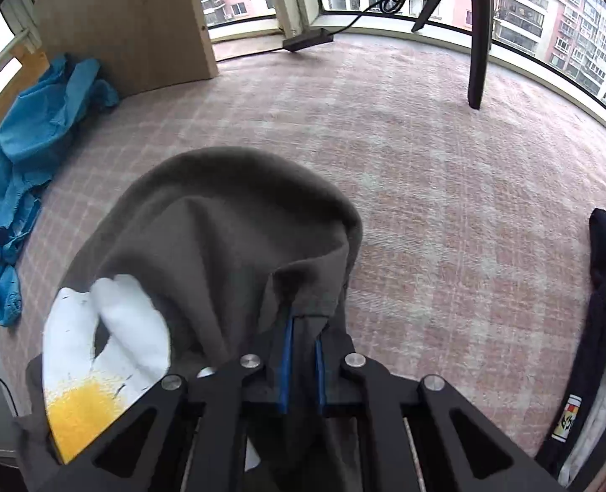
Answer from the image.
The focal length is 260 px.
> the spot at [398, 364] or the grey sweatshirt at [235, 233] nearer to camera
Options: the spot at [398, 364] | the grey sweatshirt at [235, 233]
the spot at [398, 364]
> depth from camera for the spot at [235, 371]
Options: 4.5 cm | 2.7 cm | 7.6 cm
7.6 cm
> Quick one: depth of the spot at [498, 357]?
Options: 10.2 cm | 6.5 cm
10.2 cm
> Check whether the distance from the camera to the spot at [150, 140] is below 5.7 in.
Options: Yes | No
No
